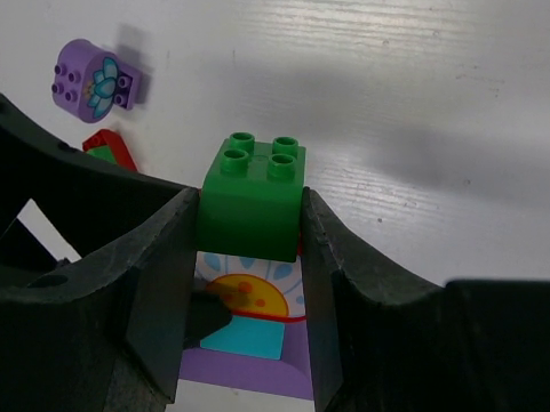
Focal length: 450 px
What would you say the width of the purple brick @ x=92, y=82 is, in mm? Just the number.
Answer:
67
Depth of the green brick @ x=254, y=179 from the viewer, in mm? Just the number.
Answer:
143
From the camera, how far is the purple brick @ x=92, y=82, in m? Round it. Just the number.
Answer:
0.35
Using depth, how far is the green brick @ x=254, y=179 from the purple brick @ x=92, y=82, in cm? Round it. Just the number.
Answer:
25
